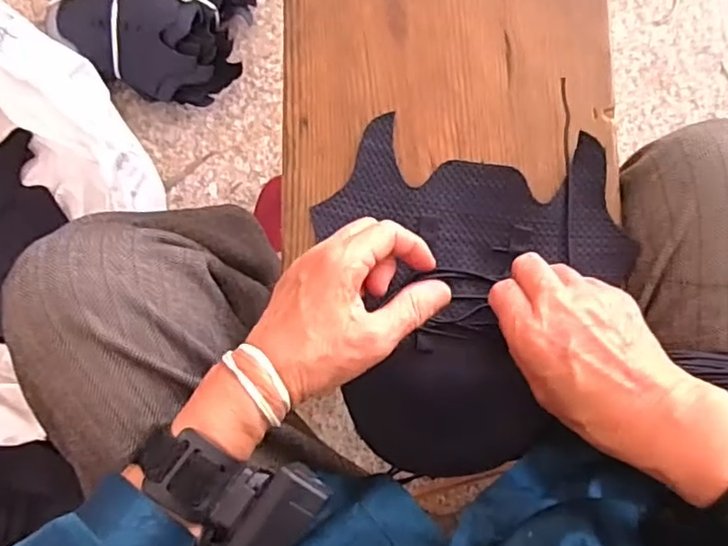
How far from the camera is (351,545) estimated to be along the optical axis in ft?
1.179

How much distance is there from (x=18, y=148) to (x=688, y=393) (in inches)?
25.05

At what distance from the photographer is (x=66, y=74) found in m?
0.616

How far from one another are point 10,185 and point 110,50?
10.75 inches

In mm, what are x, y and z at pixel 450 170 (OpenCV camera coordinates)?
(59, -69, 409)

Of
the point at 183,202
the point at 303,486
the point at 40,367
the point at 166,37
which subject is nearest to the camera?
the point at 303,486

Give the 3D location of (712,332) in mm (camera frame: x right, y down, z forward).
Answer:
(212, 37, 356)

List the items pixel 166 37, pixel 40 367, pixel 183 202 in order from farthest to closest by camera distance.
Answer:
1. pixel 183 202
2. pixel 166 37
3. pixel 40 367

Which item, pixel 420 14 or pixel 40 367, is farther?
pixel 420 14

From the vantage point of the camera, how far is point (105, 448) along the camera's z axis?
374 millimetres

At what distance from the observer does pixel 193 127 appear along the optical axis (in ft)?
2.867

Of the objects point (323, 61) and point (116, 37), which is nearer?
point (323, 61)

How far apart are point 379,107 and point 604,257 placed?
0.607 feet

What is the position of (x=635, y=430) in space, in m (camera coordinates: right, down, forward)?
(0.138, 0.080, 0.297)

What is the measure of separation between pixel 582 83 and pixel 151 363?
1.114 ft

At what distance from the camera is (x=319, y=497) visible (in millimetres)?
319

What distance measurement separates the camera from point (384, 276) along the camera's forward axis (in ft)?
1.260

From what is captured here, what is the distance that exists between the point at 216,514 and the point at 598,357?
0.216 metres

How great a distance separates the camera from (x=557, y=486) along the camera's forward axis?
38.2 cm

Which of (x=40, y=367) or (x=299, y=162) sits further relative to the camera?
(x=299, y=162)

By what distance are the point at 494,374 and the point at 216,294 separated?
8.09 inches

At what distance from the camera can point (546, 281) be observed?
1.122 feet

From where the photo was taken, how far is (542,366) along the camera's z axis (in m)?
0.322
